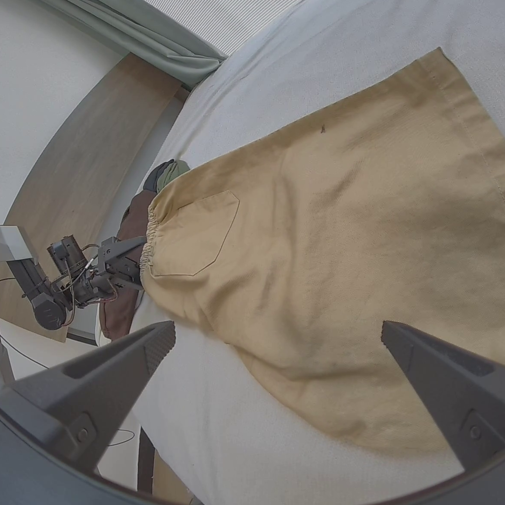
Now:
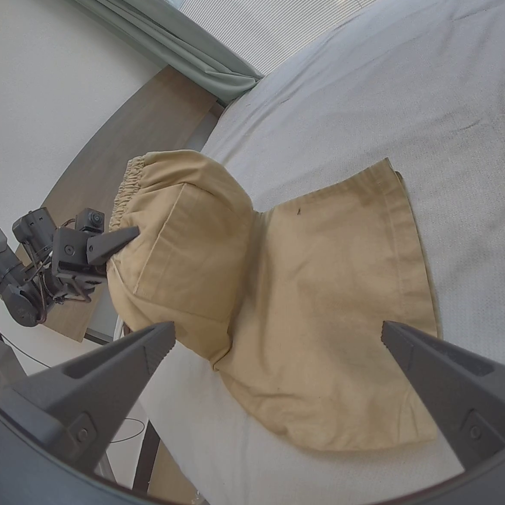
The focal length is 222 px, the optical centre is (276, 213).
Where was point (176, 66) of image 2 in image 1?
[138, 53]
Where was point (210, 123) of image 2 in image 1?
[175, 107]
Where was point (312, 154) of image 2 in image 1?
[264, 123]
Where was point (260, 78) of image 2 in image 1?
[224, 59]
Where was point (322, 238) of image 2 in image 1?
[268, 202]
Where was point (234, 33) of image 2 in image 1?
[196, 16]
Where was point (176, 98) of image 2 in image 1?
[140, 86]
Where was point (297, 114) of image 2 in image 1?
[254, 88]
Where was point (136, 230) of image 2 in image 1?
moved
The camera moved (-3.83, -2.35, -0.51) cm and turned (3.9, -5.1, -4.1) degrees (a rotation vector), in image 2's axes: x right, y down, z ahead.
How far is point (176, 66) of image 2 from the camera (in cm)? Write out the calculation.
In image 1: (138, 53)
Lens distortion: too large to triangulate
Estimated depth: about 106.6 cm
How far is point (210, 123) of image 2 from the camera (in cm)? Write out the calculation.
In image 1: (175, 107)
Lens distortion: too large to triangulate
Estimated depth: about 128.7 cm
